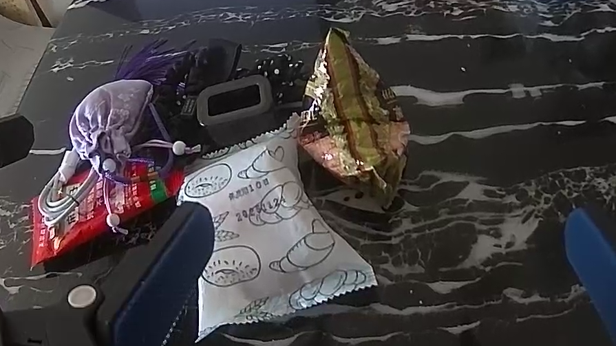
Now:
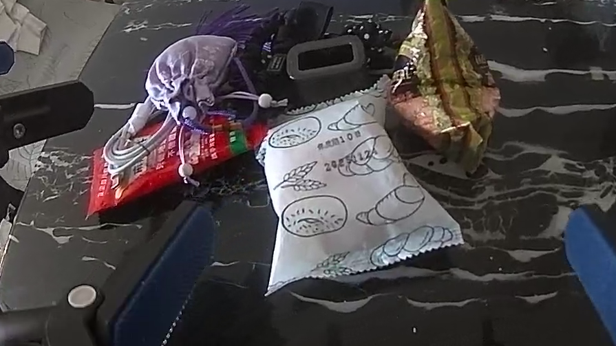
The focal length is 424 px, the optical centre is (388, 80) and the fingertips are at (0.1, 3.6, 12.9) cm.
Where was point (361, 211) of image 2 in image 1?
[274, 261]
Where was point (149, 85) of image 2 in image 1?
[71, 136]
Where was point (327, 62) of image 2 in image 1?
[235, 106]
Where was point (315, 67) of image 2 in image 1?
[223, 112]
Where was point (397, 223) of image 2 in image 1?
[309, 269]
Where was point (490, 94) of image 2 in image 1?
[399, 129]
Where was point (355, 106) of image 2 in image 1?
[262, 153]
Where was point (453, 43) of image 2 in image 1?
[357, 81]
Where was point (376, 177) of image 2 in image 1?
[285, 225]
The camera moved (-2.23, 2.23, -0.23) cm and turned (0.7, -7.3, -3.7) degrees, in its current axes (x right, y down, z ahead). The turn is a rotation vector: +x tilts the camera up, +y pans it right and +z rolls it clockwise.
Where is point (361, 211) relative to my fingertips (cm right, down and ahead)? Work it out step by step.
Same point in image 1: (274, 261)
Lens distortion: too large to triangulate
Depth ≈ 17.7 cm
Right of the camera ≈ -1.2 cm
Down from the camera ≈ 5.7 cm
From the fingertips = (right, down, depth) - fingertips = (-1.2, 5.7, 17.7) - (0.1, 3.6, 12.9) = (-1.3, 2.1, 4.8) cm
If I closed now, would that point be between the fingertips? no
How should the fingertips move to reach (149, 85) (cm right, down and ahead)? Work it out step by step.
Same point in image 1: (71, 136)
Lens distortion: too large to triangulate
Depth ≈ 22.5 cm
Right of the camera ≈ -14.4 cm
Down from the camera ≈ 0.3 cm
From the fingertips = (right, down, depth) - fingertips = (-14.4, 0.3, 22.5) - (0.1, 3.6, 12.9) = (-14.5, -3.3, 9.6) cm
If I closed now, would that point be between the fingertips? no
